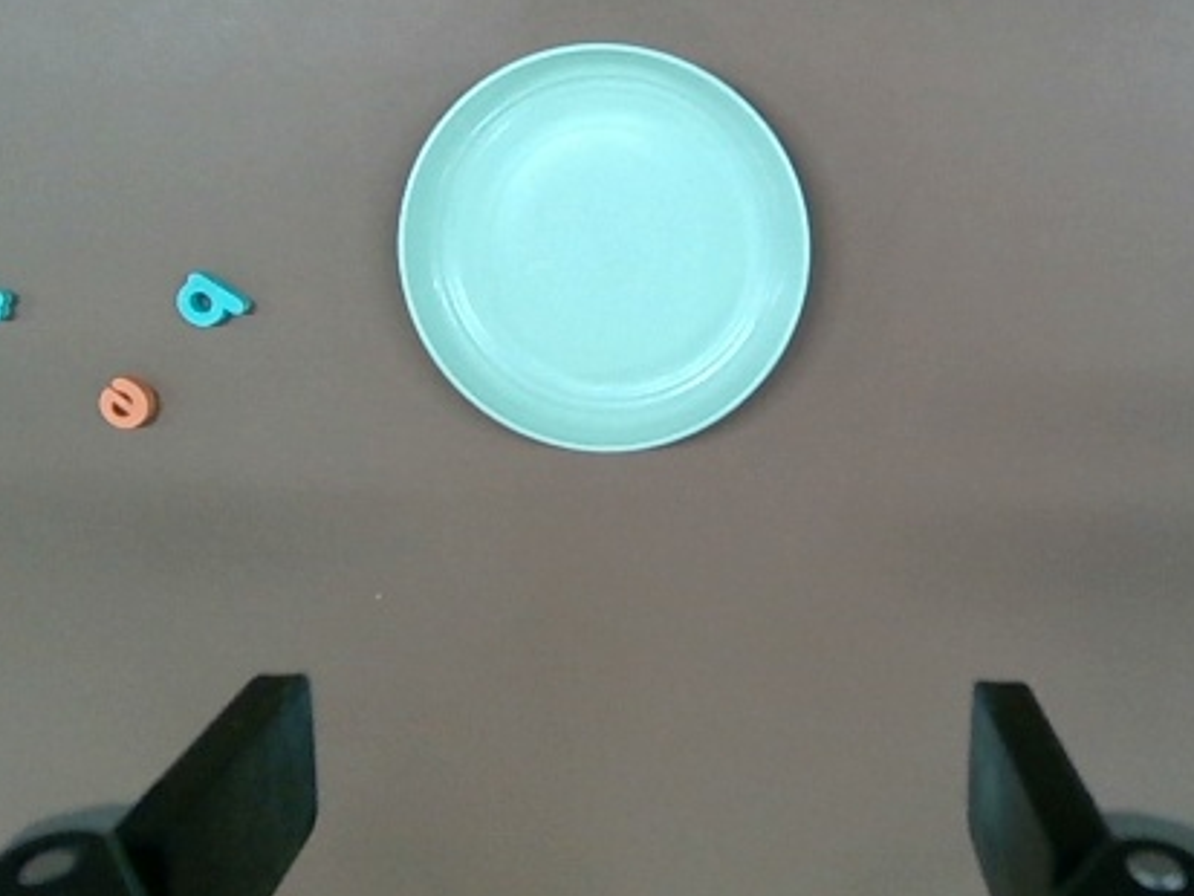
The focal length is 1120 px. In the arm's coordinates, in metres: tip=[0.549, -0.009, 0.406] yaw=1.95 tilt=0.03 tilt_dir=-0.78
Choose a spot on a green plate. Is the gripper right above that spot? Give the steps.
Green plate: at (599, 221)
Where the gripper would land: (720, 316)
Offset right in the image ≈ -0.059 m
Offset up in the image ≈ 0.048 m
Image right, in the arm's axes = (cos(yaw), sin(yaw)) = (cos(1.95), sin(1.95)) = (-0.370, 0.929)
Image up, in the arm's axes = (-sin(yaw), cos(yaw)) = (-0.929, -0.370)
Move = offset right · image right + offset up · image up = -0.059 · (-0.370, 0.929) + 0.048 · (-0.929, -0.370) = (-0.023, -0.073) m
New position = tip + move = (0.549, -0.009) + (-0.023, -0.073) = (0.526, -0.082) m
Distance to move = √((-0.023)² + (-0.073)²) = 0.077 m
Lined up (within 0.02 m)? 0.077 ≥ 0.02, so no
